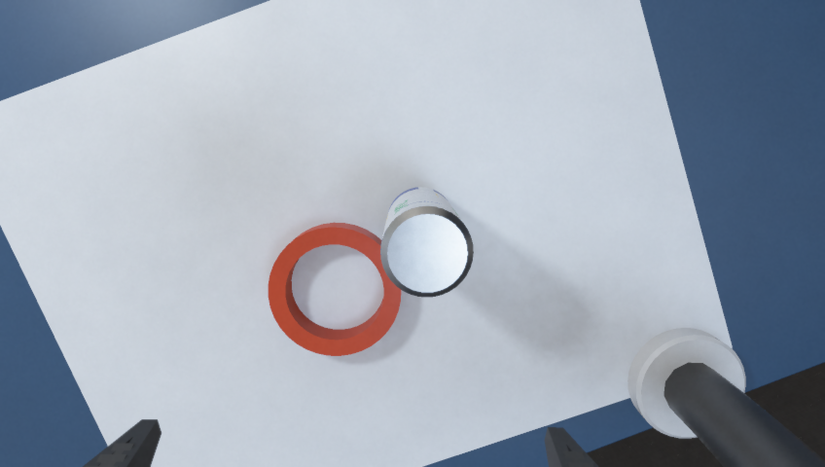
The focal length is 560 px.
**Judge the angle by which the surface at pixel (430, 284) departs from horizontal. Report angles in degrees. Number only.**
0

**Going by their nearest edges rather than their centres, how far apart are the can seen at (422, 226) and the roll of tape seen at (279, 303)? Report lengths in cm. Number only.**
0.8

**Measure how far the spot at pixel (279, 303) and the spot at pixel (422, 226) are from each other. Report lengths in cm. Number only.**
17.1

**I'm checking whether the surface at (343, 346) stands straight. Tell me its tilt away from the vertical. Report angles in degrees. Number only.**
90

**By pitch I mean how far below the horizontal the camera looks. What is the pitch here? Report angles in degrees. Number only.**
80

